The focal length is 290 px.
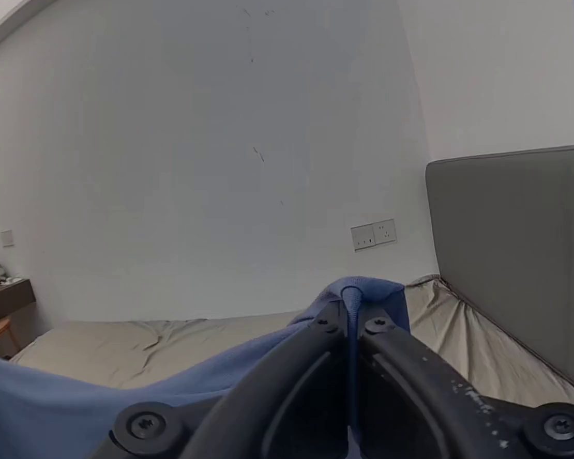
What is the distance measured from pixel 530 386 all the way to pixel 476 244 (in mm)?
427

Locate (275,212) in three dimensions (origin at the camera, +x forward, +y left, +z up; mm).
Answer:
(1155, 46, 66)

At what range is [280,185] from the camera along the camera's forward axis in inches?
44.68

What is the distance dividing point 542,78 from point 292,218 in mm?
950

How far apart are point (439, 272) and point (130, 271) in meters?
1.36

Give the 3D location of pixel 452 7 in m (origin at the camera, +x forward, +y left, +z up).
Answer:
(0.581, -0.452, 0.642)

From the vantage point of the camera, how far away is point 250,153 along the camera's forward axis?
3.697 ft

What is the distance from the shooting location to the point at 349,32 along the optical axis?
3.256 feet

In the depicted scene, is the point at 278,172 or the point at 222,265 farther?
the point at 222,265

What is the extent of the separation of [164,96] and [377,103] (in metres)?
0.91

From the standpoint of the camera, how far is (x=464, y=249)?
802 mm

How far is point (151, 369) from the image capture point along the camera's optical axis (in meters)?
0.91

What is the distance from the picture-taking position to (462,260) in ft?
2.73

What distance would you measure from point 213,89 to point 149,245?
71.4 centimetres

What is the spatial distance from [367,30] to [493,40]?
25.91 inches

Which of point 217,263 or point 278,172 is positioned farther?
point 217,263

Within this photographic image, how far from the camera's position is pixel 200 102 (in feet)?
3.65

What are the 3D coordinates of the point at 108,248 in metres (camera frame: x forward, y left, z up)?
(1.276, 0.860, -0.124)

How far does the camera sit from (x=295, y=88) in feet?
3.48

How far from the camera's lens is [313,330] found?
0.302 feet
